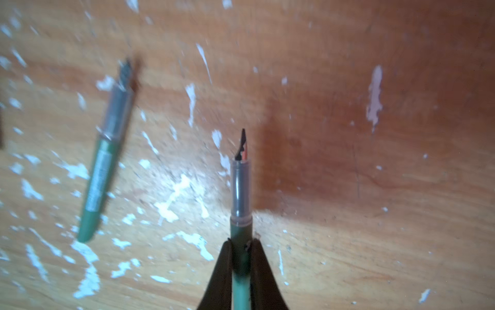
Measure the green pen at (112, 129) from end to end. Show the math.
Actual span ≈ 12.3 cm
Endpoints: (82, 242), (130, 64)
Span in pixels = √((130 - 82)² + (242 - 64)²) = 184 px
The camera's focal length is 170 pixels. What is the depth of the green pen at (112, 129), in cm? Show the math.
Distance = focal length × actual span / span in pixels = 170 × 12.3 / 184 = 11.4 cm
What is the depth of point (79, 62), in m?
0.102
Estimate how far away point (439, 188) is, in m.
0.105
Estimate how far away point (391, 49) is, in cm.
9.0
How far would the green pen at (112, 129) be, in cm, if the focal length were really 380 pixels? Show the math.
Distance = focal length × actual span / span in pixels = 380 × 12.3 / 184 = 25.4 cm
